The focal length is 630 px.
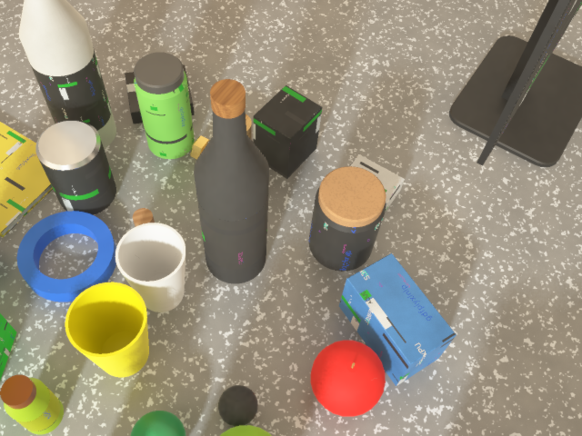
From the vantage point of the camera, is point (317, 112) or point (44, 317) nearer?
point (44, 317)

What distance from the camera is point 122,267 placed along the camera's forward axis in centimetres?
68.1

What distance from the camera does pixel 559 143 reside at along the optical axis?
0.91 metres

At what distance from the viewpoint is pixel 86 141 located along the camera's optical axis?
0.74 m

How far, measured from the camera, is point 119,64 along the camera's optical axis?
0.96 m

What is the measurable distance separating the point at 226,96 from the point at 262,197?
0.14 meters

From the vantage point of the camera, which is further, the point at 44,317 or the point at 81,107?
the point at 81,107

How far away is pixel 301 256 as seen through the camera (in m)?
0.80

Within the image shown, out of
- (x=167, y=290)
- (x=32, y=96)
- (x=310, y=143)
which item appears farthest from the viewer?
(x=32, y=96)

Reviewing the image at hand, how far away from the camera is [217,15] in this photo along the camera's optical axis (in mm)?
1023

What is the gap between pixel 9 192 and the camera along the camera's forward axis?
2.682 feet

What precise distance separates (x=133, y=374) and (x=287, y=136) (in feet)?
1.10

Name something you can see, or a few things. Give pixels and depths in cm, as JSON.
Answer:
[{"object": "jar", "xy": [165, 104], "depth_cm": 77.1}, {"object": "ball", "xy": [237, 405], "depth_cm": 66.0}, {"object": "bottle", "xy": [232, 191], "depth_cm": 61.2}, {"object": "can", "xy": [76, 166], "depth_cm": 72.7}]

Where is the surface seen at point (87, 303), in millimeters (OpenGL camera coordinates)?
(-213, -90, -664)

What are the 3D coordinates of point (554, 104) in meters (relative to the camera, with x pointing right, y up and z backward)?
(0.393, 0.169, -0.946)

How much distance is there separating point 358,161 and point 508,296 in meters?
0.26

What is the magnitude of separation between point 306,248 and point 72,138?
31.3 centimetres

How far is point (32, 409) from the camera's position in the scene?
2.027 ft
